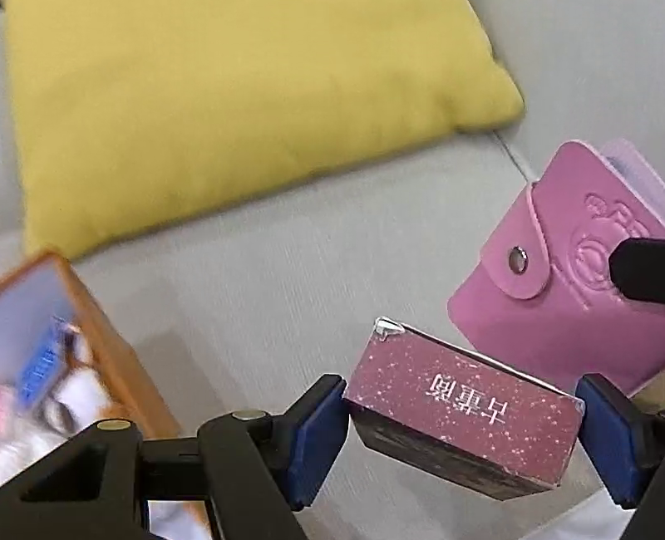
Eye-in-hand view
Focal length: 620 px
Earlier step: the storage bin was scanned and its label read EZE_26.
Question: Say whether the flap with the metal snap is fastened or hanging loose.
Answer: fastened

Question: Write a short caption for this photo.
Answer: Gripper holding a small box above a sofa

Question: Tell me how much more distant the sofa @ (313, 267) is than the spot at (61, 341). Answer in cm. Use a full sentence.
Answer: Relative to the spot at (61, 341), the sofa @ (313, 267) is further back by 12.1 centimeters.

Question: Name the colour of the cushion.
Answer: yellow

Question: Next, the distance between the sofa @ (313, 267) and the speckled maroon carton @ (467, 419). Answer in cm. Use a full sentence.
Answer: A straight line from the sofa @ (313, 267) to the speckled maroon carton @ (467, 419) would be 31.8 centimeters long.

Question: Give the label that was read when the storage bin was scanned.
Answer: EZE_26

